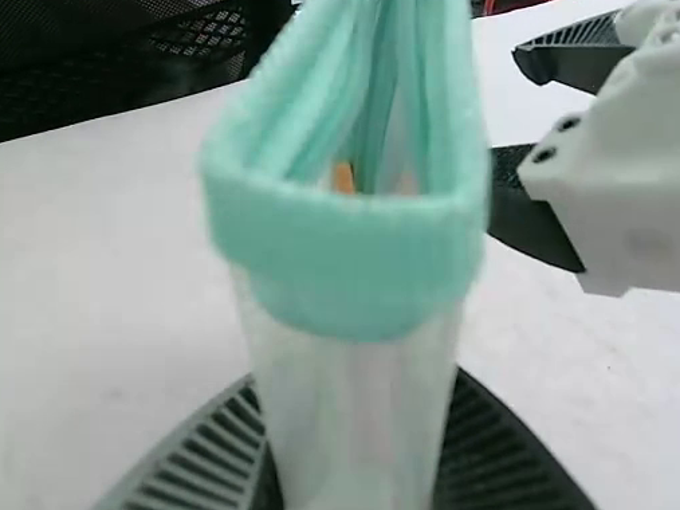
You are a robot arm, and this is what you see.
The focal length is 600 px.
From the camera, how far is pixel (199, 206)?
The depth is 0.389 m.

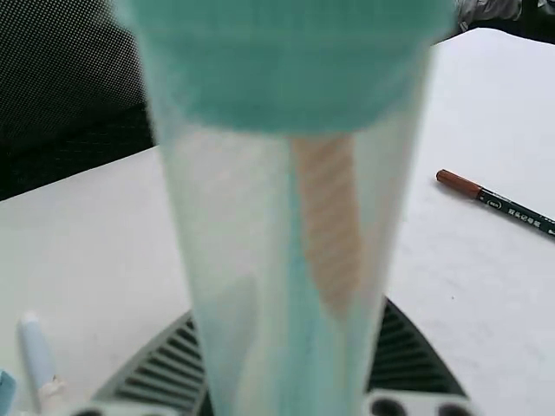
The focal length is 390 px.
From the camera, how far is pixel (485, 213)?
The depth is 0.312 m.

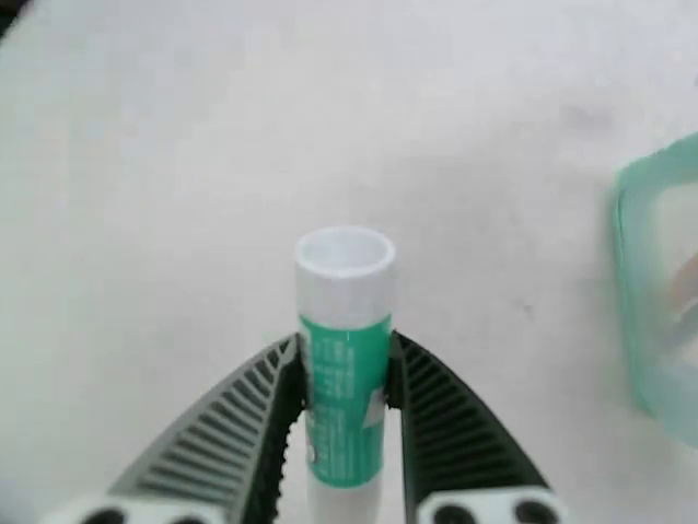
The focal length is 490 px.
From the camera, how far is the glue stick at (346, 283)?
The depth is 0.107 m.

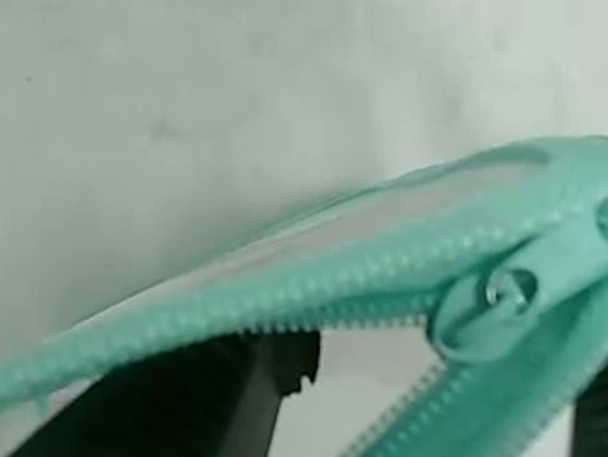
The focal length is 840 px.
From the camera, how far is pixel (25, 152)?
The depth is 0.291 m.

